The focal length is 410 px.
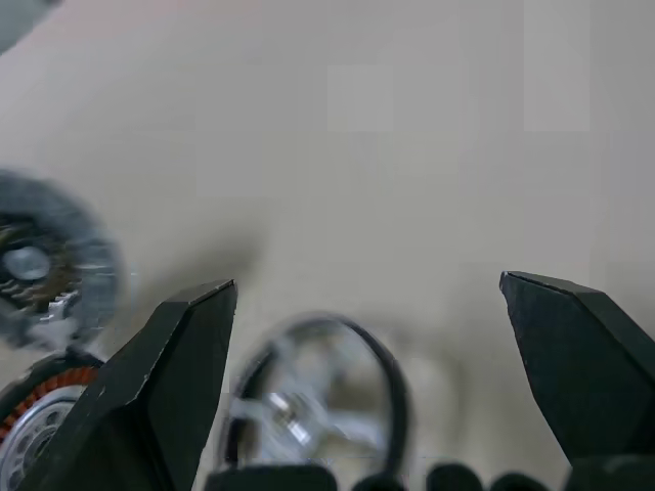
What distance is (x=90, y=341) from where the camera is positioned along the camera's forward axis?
0.190 metres

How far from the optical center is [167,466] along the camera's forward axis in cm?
6.3

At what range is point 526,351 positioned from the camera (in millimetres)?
91

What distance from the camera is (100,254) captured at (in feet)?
0.572

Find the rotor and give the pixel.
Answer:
(317, 399)

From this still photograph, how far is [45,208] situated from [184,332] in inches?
5.46

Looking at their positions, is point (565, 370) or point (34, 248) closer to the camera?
point (565, 370)

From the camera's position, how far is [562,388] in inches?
3.07

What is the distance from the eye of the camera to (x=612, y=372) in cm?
6.6

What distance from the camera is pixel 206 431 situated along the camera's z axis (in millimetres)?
77

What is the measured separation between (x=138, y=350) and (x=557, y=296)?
80 millimetres

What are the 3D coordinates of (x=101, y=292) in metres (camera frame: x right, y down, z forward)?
(-0.102, 0.020, 0.181)

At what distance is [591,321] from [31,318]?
21.8 cm

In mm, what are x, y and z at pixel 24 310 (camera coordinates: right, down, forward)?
(-140, 29, 183)

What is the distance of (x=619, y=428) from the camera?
0.064m

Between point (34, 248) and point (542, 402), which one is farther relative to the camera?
point (34, 248)

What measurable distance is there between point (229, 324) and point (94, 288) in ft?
0.384
